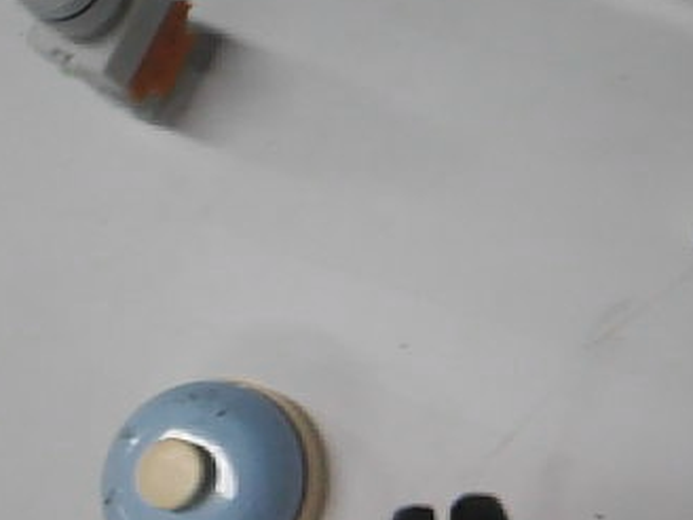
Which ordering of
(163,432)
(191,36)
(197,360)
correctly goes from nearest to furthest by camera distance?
(163,432), (197,360), (191,36)

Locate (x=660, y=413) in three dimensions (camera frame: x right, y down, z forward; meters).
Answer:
(0.093, 0.046, 0.302)

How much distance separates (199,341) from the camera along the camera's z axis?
1.118 ft

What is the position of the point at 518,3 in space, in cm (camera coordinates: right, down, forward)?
(5.7, -8.5, 34.7)

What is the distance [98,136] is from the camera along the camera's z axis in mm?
367

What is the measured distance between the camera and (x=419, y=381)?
0.321 m

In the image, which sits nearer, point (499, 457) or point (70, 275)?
point (499, 457)

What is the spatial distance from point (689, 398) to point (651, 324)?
25mm

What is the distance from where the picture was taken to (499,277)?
0.324 m

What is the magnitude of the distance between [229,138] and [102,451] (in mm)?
110

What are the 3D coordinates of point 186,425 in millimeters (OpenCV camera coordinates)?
(-44, 46, 294)

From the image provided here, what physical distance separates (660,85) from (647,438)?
0.369ft

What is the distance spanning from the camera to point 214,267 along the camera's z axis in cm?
34.6

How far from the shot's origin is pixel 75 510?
0.334m

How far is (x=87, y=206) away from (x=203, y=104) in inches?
2.04

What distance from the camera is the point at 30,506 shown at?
338 mm

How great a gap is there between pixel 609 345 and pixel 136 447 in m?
0.142

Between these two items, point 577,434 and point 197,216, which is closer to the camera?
point 577,434

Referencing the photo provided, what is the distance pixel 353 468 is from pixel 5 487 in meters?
0.112

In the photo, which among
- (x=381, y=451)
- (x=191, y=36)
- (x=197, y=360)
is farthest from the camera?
(x=191, y=36)

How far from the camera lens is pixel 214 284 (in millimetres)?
345

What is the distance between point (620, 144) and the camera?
326mm
